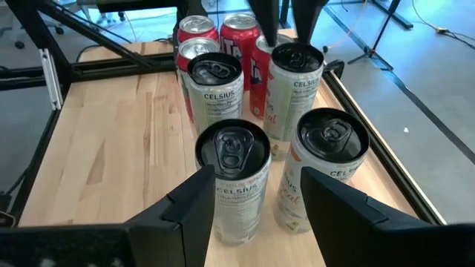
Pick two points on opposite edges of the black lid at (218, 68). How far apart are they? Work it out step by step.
Actual span ≈ 5.3 cm
Endpoints: (188, 68), (241, 68)
Apparent span = 241 - 188 = 53 px
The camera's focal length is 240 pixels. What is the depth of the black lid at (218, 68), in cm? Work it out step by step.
Distance from the camera = focal length · actual span / apparent span = 240 · 5.3 / 53 = 24.0 cm
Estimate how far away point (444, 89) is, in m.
2.021
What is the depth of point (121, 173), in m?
0.498
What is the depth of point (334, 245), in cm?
7.7
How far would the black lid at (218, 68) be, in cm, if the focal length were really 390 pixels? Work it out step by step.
Distance from the camera = focal length · actual span / apparent span = 390 · 5.3 / 53 = 39.0 cm
